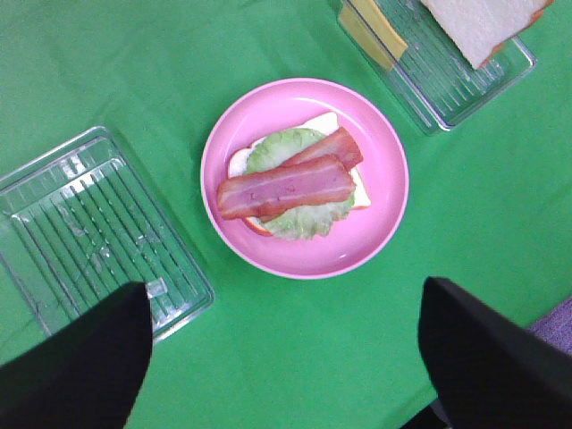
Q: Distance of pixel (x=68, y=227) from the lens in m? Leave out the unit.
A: 0.433
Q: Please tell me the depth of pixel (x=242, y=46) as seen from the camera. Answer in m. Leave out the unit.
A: 0.487
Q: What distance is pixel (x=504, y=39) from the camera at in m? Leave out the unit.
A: 0.461
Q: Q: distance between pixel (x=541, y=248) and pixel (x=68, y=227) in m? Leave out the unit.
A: 0.496
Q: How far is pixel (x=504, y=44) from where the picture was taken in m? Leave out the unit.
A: 0.485
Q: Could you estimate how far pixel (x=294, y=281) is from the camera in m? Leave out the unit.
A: 0.450
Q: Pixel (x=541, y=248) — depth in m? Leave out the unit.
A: 0.489
